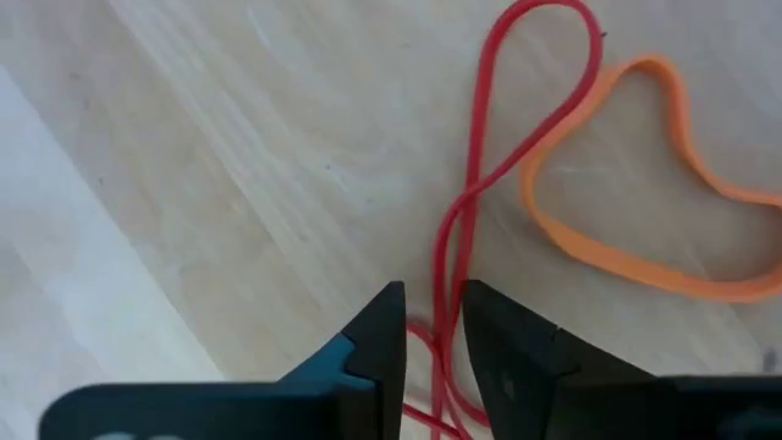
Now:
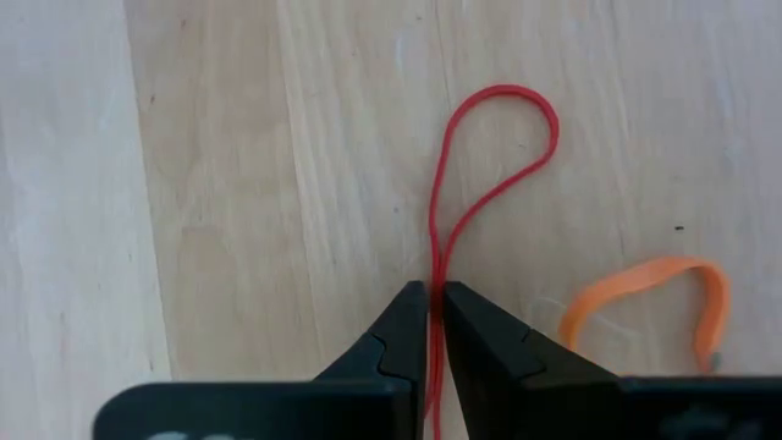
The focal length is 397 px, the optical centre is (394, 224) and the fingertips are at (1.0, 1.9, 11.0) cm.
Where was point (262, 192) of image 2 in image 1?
[220, 214]
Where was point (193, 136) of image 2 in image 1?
[144, 193]
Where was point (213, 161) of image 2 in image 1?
[170, 207]
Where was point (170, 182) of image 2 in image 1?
[148, 240]
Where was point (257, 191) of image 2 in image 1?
[216, 215]
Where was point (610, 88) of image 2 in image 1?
out of view
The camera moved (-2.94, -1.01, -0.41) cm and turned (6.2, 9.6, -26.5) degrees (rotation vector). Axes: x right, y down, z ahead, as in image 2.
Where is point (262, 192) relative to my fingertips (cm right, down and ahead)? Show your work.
Same point in image 1: (220, 214)
Lens distortion: small
Corrected for the turn = (220, 214) rotated by (-6.2, -9.6, 26.5) degrees = (153, 158)
Shift in x = 153 - 262 = -109 px
Pixels from centre = 153 - 394 = -241 px
Depth = (focal length * move right - pixels from centre * move ahead) / shift = (397 * (-2.94) - (-241) * (-0.41)) / (-109) = (-1167.18 - 98.81) / (-109) = -1265.99 / (-109) = 11.6 cm
Right of the camera = (x - centre x) * depth / focal length = (262 - 394) * 11.6 / 397 = -3.9 cm
Down from the camera = (y - centre y) * depth / focal length = (192 - 224) * 11.6 / 397 = -0.9 cm
Offset = (right, down, depth) - fingertips = (-3.9, -0.9, 11.6) - (1.0, 1.9, 11.0) = (-4.9, -2.8, 0.6) cm
Would the fingertips close on that exact spot? no
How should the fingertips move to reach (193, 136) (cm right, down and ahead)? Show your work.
Same point in image 1: (144, 193)
Lens distortion: small
Corrected for the turn = (144, 193) rotated by (-6.2, -9.6, 26.5) degrees = (84, 98)
Shift in x = 84 - 193 = -109 px
Pixels from centre = 84 - 394 = -310 px
Depth = (focal length * move right - pixels from centre * move ahead) / shift = (397 * (-2.94) - (-310) * (-0.41)) / (-109) = (-1167.18 - 127.1) / (-109) = -1294.28 / (-109) = 11.9 cm
Right of the camera = (x - centre x) * depth / focal length = (193 - 394) * 11.9 / 397 = -6.0 cm
Down from the camera = (y - centre y) * depth / focal length = (136 - 224) * 11.9 / 397 = -2.6 cm
Offset = (right, down, depth) - fingertips = (-6.0, -2.6, 11.9) - (1.0, 1.9, 11.0) = (-7.0, -4.5, 0.9) cm
Would the fingertips close on that exact spot? no
